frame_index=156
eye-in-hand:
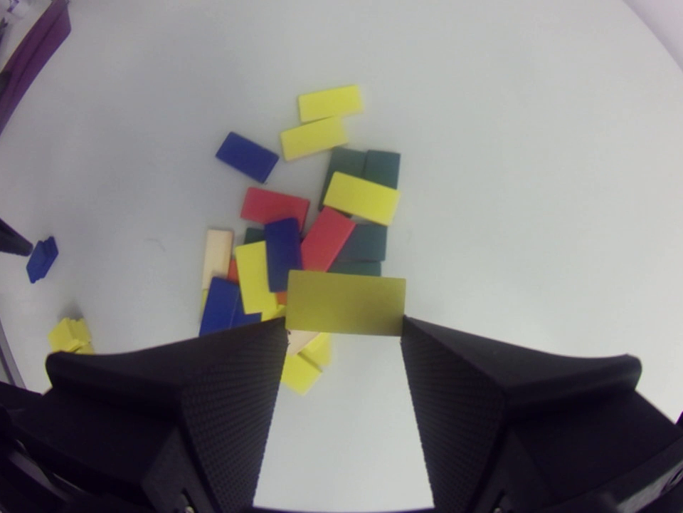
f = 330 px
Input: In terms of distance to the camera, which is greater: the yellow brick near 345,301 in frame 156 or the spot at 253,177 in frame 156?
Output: The spot at 253,177 in frame 156.
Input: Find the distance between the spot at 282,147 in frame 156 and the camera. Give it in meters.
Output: 0.206 metres.
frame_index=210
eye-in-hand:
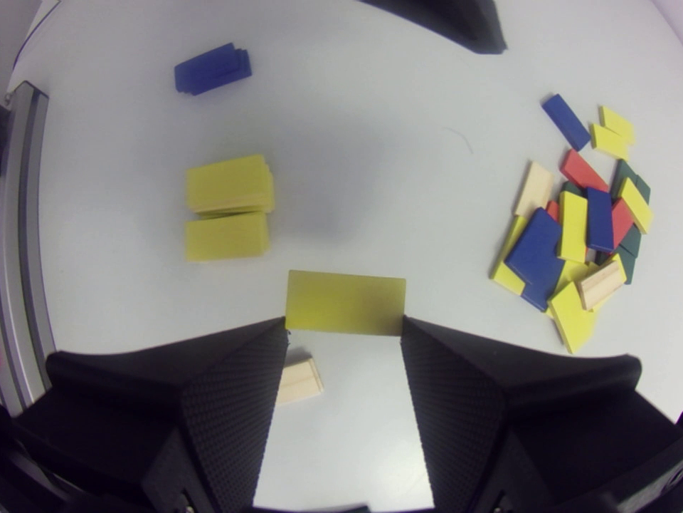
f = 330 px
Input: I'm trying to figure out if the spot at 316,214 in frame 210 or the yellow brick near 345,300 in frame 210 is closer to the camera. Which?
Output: The yellow brick near 345,300 in frame 210.
